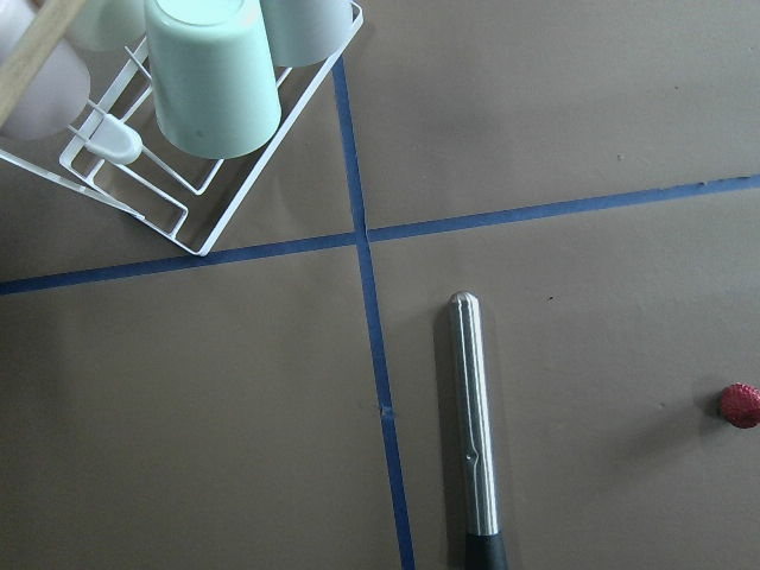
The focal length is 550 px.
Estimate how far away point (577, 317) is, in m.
0.42
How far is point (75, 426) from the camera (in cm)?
41.3
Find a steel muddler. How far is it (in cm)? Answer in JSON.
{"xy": [475, 429], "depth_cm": 39.6}
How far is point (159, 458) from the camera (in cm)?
41.2
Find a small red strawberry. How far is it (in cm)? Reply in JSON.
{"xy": [741, 406], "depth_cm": 39.0}
